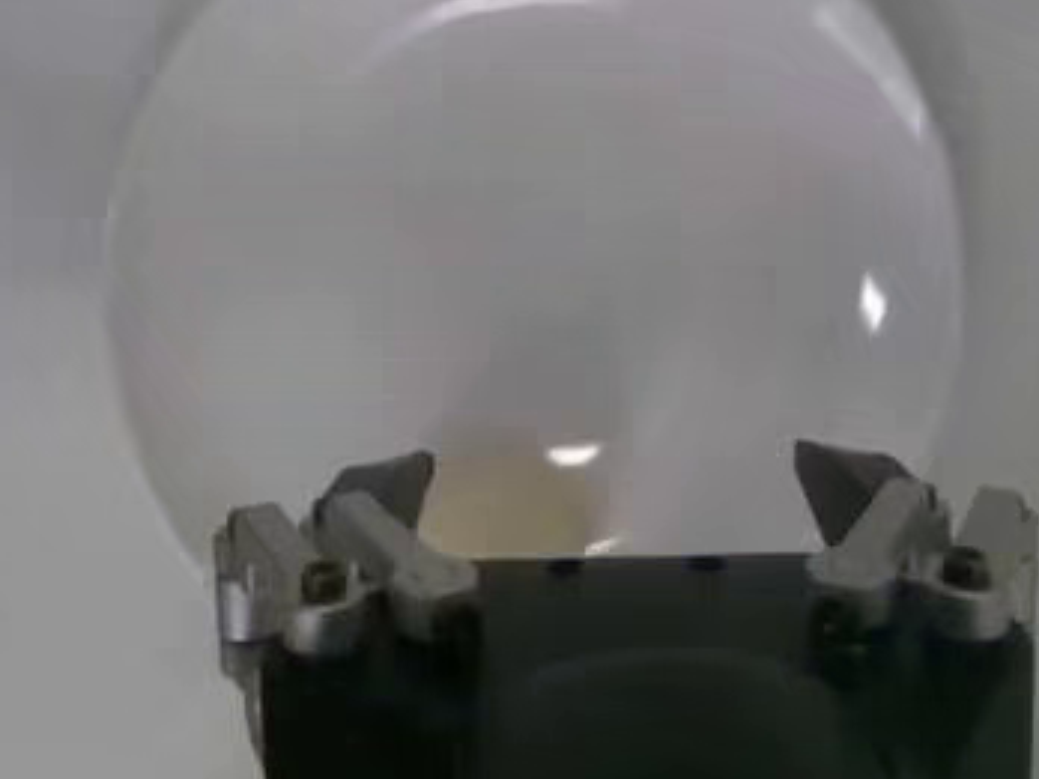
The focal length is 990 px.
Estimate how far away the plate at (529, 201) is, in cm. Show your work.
Physical span ~ 31.1 cm
Opposite edges: (111, 199), (953, 199)
Span in pixels = 953 - 111 = 842 px
Distance = focal length * physical span / span in pixels = 990 * 31.1 / 842 = 36.6 cm
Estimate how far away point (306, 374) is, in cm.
36.9
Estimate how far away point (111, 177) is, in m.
0.352
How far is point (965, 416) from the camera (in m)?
0.423
